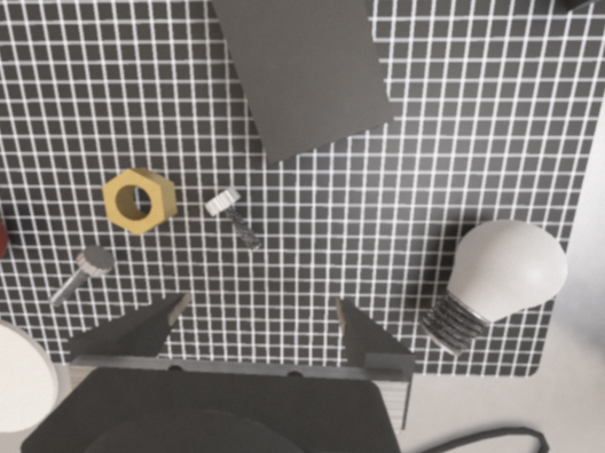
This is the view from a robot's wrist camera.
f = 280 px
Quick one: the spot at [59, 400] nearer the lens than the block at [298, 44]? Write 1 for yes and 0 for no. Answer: 0
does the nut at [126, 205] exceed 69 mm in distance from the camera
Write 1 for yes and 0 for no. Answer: 1
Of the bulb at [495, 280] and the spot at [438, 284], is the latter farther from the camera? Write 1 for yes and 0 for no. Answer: 1
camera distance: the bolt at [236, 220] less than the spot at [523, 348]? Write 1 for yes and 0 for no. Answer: 1
